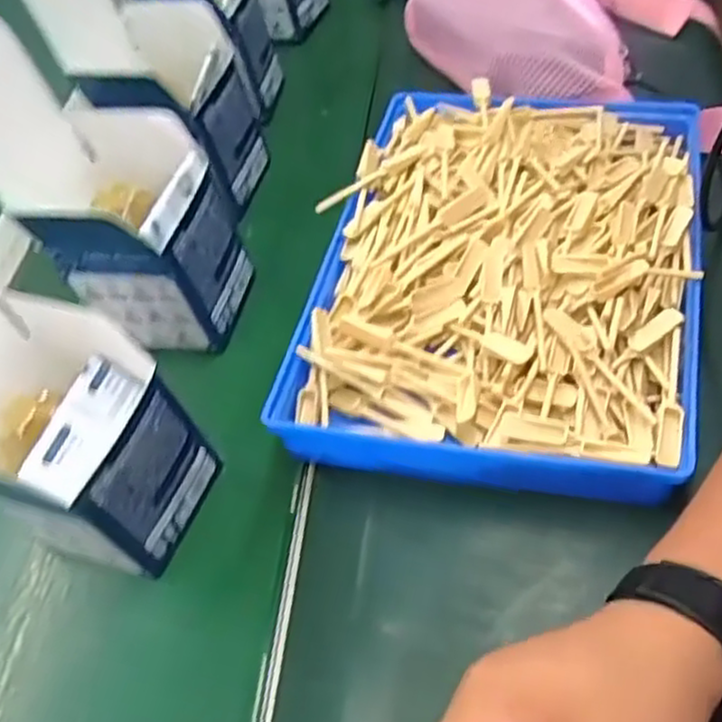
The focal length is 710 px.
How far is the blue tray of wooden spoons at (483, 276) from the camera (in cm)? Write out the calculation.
Edges: (263, 408), (697, 408)
True size ≈ 28.2 cm
Apparent size = 697 − 263 = 434 px
Depth = focal length × true size / apparent size = 710 × 28.2 / 434 = 46.1 cm
